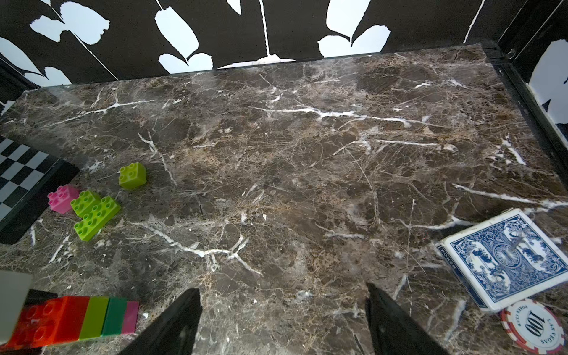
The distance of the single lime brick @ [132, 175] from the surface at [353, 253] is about 13.8 inches.
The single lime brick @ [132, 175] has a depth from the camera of 12.7 inches.
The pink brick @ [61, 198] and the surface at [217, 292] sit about 12.2 inches from each other.
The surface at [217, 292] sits 9.6 inches from the camera.
